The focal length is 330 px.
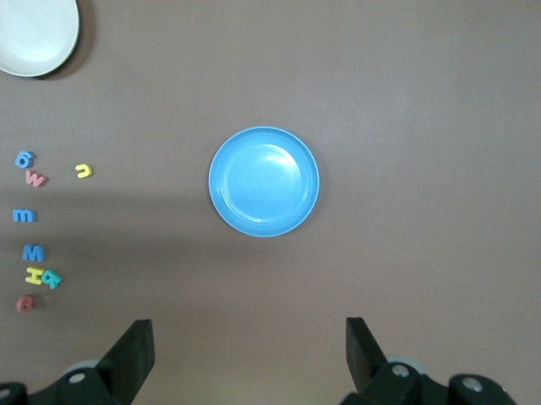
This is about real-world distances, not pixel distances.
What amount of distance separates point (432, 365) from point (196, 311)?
0.48 m

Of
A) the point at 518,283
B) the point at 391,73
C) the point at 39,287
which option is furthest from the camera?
the point at 39,287

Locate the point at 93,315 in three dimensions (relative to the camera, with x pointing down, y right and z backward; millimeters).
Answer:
(227, -362, -656)

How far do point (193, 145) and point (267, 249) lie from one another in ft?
0.78

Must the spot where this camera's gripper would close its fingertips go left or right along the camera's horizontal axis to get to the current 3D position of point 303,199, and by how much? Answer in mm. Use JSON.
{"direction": "right", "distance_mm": 67}

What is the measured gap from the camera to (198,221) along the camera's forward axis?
620 mm

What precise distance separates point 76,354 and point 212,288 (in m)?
0.33

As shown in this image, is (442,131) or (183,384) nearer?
(442,131)

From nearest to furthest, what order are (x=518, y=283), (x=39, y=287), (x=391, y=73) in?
(x=391, y=73)
(x=518, y=283)
(x=39, y=287)

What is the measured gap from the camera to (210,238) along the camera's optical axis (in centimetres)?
62.4

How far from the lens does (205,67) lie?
579 millimetres

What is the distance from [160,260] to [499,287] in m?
0.65

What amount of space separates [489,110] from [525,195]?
0.17m

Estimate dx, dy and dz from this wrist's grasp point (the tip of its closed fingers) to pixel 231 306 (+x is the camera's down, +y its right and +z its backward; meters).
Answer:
(0.143, -0.070, -0.478)

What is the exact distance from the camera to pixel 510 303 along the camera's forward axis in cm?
61.8

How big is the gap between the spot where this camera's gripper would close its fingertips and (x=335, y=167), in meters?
0.47

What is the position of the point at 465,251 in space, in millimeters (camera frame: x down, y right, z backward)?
(90, 361, -607)

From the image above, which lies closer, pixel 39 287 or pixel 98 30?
pixel 98 30

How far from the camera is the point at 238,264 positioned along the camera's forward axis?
24.76 inches

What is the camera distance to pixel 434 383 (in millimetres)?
106

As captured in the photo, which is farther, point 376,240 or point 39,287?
point 39,287

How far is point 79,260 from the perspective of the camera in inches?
25.23

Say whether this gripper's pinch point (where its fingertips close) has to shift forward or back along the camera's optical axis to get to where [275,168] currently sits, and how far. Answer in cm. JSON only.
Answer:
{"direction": "forward", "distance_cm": 43.2}

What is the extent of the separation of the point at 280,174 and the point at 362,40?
0.893 feet

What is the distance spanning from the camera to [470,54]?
1.830ft

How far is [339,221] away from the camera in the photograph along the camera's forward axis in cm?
60.9

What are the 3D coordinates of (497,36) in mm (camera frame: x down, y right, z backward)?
(-285, 384, -552)
